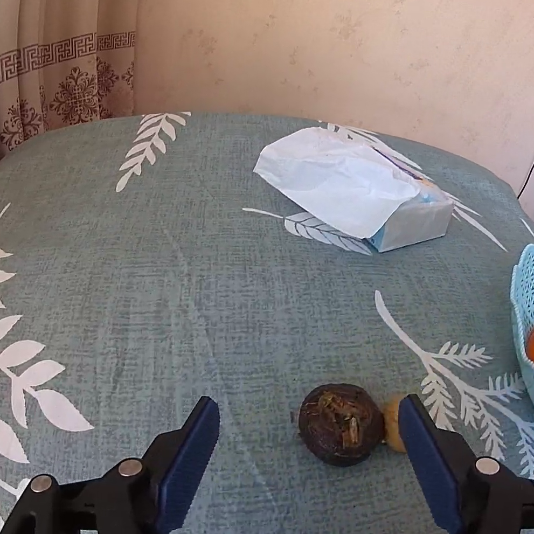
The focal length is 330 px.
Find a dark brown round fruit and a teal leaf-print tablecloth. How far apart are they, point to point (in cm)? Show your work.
Dark brown round fruit: at (338, 431), depth ≈ 14.0 cm
Teal leaf-print tablecloth: at (124, 310), depth ≈ 18.1 cm
Difference across the image ≈ 13.7 cm
Depth difference = 18.1 - 14.0 = 4.1 cm
Straight-line distance = sqrt(difference across the image^2 + depth difference^2) = sqrt(13.7^2 + 4.1^2) = 14.3 cm
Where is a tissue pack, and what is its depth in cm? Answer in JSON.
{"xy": [366, 196], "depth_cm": 22.9}
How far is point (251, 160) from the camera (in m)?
0.318
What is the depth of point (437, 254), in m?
0.273
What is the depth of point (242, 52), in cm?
72.6
